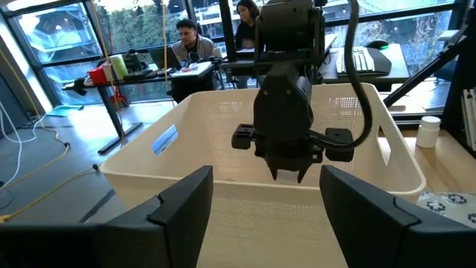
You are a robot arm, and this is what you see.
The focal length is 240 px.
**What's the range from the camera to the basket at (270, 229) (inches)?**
About 10 in.

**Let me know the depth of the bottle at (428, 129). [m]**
About 0.57 m.

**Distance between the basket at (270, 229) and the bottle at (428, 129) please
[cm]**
About 53 cm.

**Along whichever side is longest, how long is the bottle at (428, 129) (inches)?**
About 3 in.

